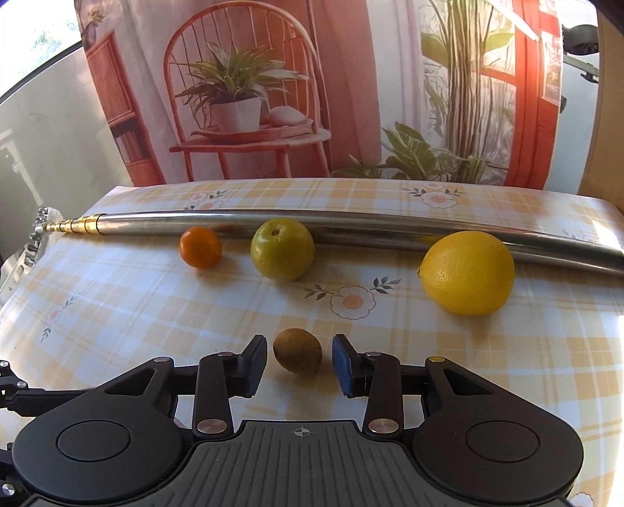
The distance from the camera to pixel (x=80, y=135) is 0.845 meters.
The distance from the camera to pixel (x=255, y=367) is 0.112 meters.
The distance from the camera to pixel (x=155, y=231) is 0.301 meters.
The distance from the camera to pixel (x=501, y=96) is 0.370 meters.
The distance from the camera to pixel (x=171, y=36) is 0.476 meters.
